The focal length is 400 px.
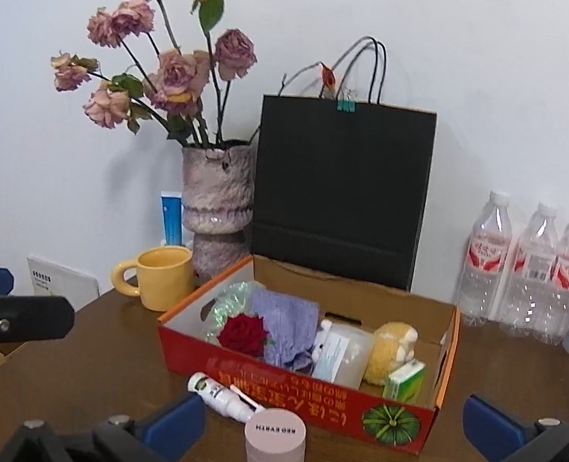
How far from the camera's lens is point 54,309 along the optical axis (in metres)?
0.15

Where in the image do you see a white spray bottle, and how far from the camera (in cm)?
[224, 396], 39.7 cm

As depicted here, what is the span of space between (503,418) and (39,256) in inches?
56.35

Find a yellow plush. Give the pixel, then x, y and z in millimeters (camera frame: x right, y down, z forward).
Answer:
[392, 353], at (124, 141, 432)

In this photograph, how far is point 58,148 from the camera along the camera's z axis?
997mm

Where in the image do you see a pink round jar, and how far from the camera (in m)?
(276, 451), 0.300 m

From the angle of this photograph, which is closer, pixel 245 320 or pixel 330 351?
pixel 330 351

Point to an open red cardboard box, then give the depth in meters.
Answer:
(293, 390), 0.384 meters

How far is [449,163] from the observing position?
0.60 m

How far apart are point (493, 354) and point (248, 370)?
1.227ft

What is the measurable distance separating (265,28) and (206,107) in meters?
0.19

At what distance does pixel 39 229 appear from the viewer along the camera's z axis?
1147 mm

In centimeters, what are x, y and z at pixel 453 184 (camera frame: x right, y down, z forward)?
(26.9, -8.3, 60.3)

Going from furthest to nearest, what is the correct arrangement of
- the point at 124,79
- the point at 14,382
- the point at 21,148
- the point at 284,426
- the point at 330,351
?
the point at 21,148
the point at 124,79
the point at 14,382
the point at 330,351
the point at 284,426

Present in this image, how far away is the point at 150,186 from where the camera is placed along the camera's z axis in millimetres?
878

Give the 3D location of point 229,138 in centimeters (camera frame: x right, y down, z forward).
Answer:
(-10.9, -18.2, 75.6)

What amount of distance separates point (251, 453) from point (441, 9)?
662mm

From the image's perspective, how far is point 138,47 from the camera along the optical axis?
2.590 feet

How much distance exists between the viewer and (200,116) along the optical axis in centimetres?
59.7

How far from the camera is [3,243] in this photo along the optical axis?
4.293 feet

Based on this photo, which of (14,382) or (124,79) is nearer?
(14,382)
